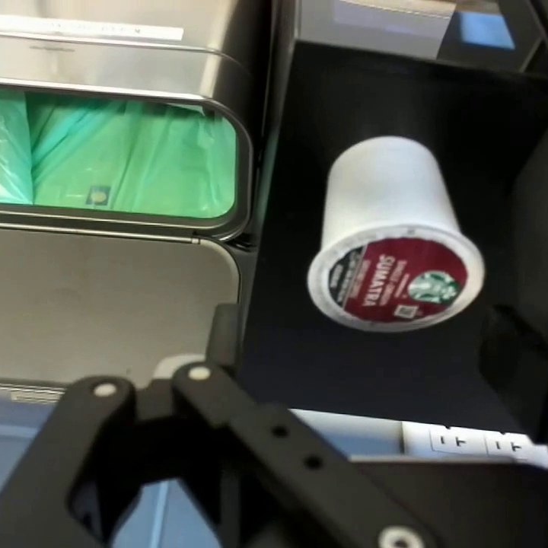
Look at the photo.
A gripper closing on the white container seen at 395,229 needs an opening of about five centimetres.
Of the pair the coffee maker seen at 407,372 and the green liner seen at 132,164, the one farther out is the green liner.
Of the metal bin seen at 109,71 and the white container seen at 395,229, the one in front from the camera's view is the white container.
